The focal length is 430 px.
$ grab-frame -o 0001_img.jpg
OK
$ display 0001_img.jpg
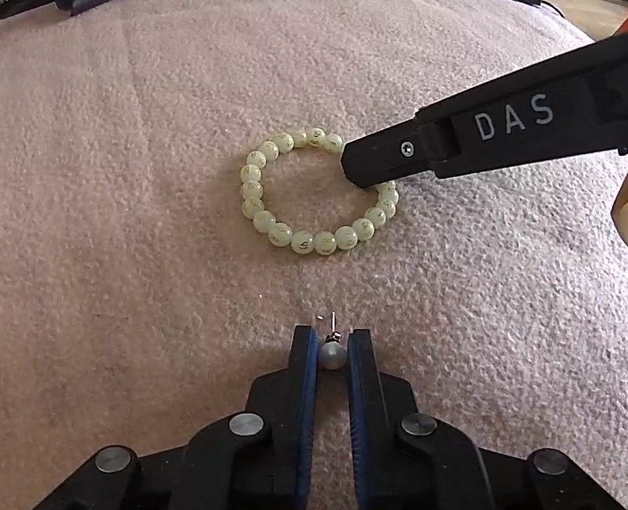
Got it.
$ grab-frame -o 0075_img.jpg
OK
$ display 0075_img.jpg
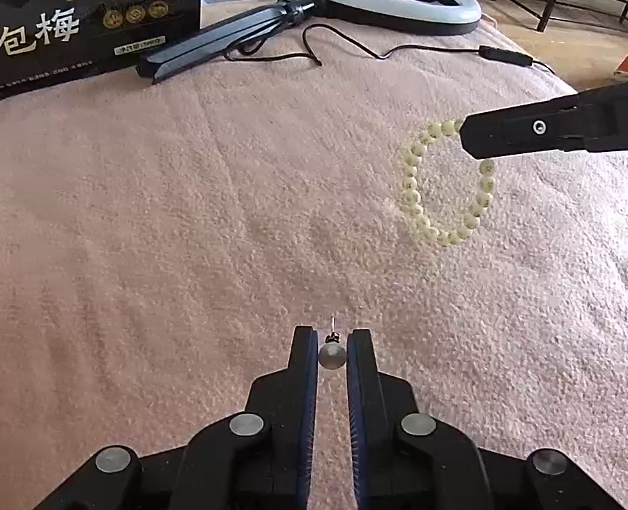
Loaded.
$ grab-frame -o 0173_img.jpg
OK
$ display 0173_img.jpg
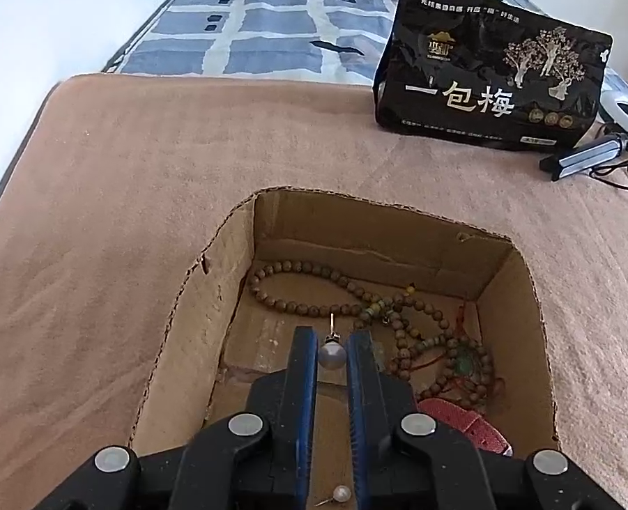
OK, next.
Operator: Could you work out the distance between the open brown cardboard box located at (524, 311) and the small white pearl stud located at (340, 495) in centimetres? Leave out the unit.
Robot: 13.8
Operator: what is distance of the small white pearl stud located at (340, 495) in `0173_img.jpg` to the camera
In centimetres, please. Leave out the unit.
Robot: 18.9
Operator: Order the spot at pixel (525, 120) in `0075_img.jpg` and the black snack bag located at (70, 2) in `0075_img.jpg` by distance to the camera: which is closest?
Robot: spot at pixel (525, 120) in `0075_img.jpg`
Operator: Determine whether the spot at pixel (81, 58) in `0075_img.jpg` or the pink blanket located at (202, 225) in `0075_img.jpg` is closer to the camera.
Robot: pink blanket located at (202, 225) in `0075_img.jpg`
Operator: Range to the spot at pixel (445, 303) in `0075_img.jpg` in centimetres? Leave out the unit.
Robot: 21.7
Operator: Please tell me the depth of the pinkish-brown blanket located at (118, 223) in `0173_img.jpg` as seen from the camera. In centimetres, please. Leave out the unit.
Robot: 29.4
